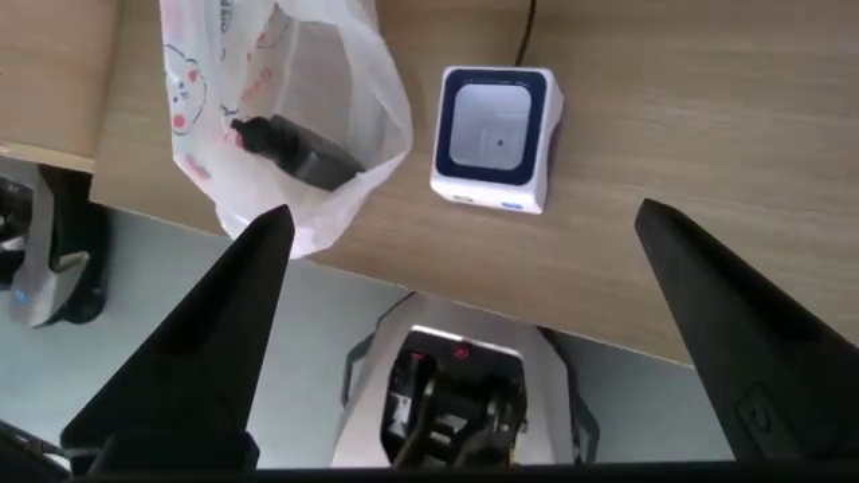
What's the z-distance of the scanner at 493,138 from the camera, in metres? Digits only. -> 0.356
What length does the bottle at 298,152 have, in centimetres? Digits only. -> 11.2
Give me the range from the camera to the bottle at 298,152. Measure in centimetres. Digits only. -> 38.3
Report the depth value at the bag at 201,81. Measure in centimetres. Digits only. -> 40.2
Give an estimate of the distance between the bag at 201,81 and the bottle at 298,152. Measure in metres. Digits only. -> 0.120
